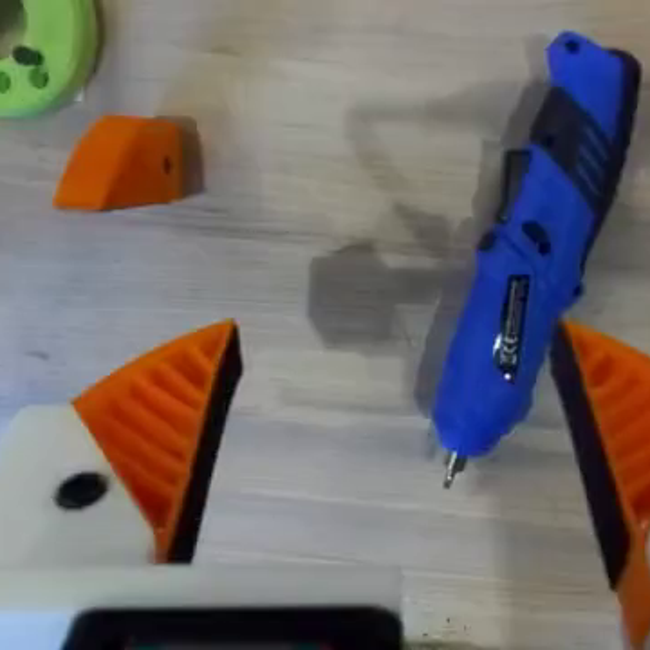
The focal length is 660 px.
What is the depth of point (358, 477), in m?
0.374
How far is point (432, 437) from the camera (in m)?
0.367
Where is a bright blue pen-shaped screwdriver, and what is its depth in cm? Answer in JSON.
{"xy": [529, 271], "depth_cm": 30.2}
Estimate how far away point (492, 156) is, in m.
0.331
